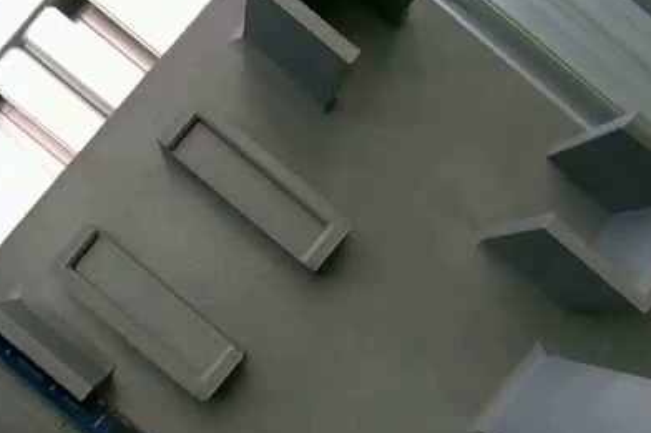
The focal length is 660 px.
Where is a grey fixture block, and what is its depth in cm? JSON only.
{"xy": [234, 166], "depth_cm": 18.5}
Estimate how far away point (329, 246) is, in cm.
18.3
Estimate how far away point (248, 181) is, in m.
0.185
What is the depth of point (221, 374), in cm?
18.2
